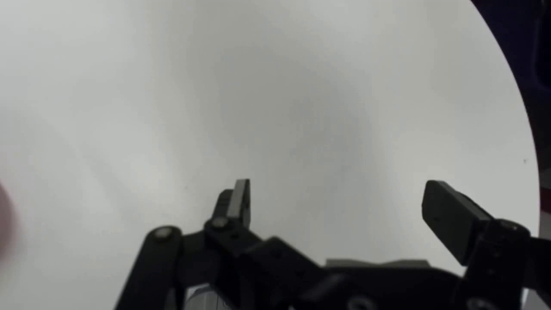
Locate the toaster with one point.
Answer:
(202, 300)

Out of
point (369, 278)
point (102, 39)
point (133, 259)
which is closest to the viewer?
point (369, 278)

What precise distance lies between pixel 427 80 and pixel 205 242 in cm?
31.5

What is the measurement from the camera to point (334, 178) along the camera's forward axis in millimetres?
355

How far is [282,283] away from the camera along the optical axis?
0.082 m

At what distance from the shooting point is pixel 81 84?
30.9 centimetres

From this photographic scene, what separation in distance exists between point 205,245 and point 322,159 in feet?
0.818

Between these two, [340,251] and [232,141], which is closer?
[232,141]

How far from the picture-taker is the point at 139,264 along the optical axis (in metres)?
0.094

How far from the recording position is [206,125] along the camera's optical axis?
1.080ft

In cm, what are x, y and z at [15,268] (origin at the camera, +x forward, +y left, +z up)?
(34.5, 28.5, -12.3)

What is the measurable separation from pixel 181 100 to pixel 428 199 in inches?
9.88

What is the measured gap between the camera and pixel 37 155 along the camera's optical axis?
32.1cm

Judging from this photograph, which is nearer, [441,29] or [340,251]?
[441,29]

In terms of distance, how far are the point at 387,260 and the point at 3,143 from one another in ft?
1.427

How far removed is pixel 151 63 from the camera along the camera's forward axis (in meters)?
0.311

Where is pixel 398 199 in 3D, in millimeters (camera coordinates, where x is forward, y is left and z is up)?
(368, -141, -51)

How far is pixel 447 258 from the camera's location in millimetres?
387
